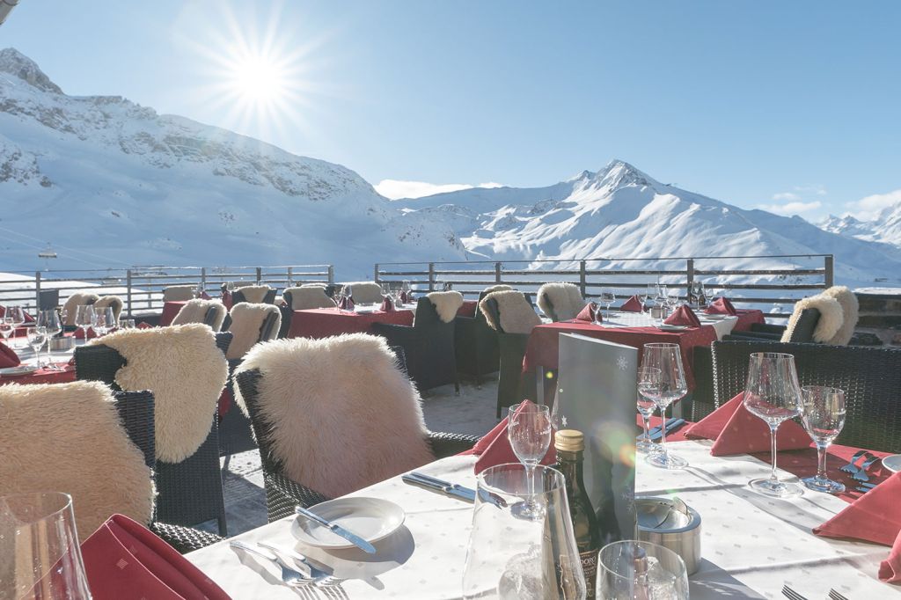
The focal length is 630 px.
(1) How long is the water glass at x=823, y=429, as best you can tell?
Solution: 16.0 centimeters
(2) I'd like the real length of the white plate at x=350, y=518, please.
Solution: 16.5 centimeters
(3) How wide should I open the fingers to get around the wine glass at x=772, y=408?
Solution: 8.3 centimeters
